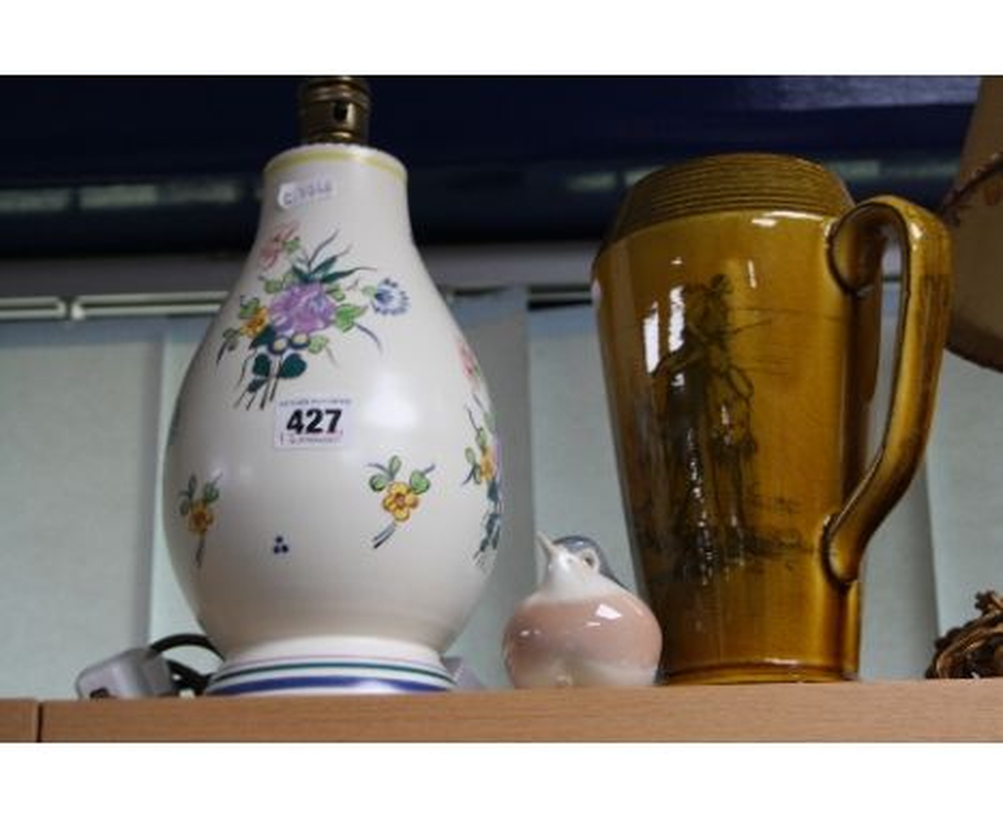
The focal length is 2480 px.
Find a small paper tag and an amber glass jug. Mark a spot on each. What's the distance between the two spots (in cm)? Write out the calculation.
Small paper tag: pixel (311, 422), depth ≈ 112.1 cm
Amber glass jug: pixel (761, 403), depth ≈ 118.2 cm
Gap across the image ≈ 21.0 cm
Depth gap = 118.2 - 112.1 = 6.1 cm
Total distance = sqrt(gap across the image^2 + depth gap^2) = sqrt(21.0^2 + 6.1^2) = 21.9 cm
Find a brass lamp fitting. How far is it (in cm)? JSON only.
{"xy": [335, 110], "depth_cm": 123.2}
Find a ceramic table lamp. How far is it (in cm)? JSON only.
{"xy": [331, 437], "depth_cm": 111.7}
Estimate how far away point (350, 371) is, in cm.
113.4
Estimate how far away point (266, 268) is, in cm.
119.2
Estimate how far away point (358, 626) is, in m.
1.123
